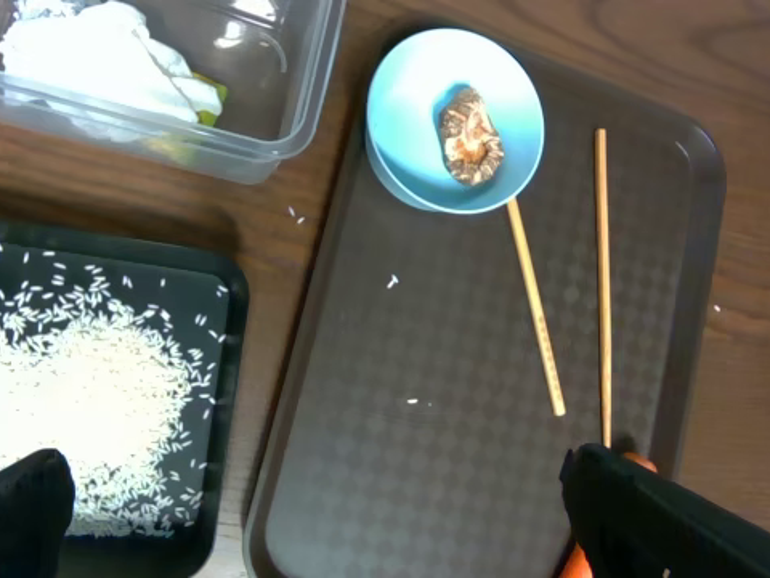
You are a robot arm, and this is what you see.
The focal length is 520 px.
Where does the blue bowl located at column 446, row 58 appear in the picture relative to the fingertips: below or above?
Above
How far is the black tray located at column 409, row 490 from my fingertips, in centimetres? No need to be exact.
About 28 cm
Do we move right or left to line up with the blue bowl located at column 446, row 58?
Right
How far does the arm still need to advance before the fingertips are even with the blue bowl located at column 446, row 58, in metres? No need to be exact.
About 0.32 m
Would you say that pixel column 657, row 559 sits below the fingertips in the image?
Yes
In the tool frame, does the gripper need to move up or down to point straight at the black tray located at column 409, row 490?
Down
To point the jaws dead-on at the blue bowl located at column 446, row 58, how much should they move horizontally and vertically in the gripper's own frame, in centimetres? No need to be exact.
Right 9 cm, then up 6 cm
